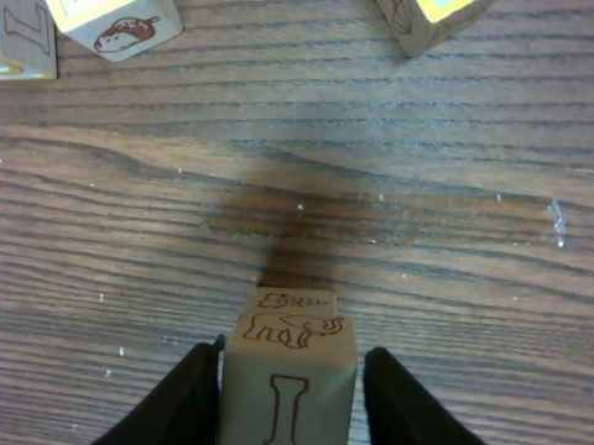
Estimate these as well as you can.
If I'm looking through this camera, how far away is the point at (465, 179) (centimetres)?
14.3 cm

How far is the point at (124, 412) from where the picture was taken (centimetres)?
16.0 cm

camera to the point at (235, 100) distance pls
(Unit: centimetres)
14.6 cm

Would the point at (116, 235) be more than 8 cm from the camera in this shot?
yes

